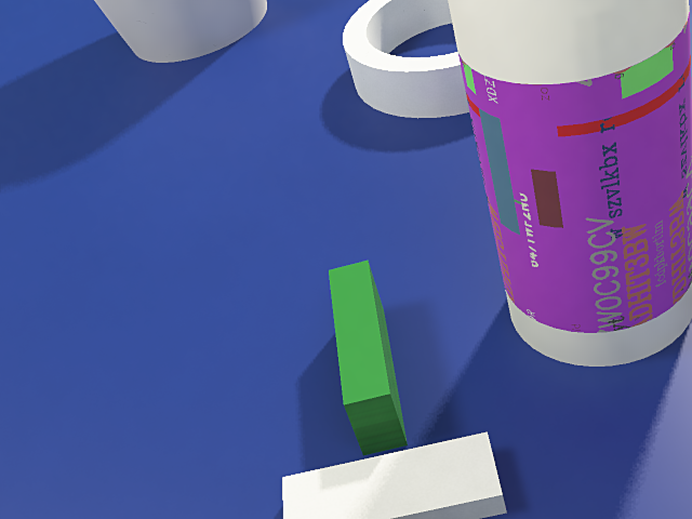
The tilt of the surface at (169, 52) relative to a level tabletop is 76°.
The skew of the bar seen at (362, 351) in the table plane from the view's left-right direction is 85°.
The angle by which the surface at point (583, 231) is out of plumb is 0°.
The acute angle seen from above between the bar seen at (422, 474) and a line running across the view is 4°.
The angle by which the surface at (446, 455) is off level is 0°.
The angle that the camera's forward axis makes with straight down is 51°.
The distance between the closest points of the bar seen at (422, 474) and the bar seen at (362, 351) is 0.8 centimetres.
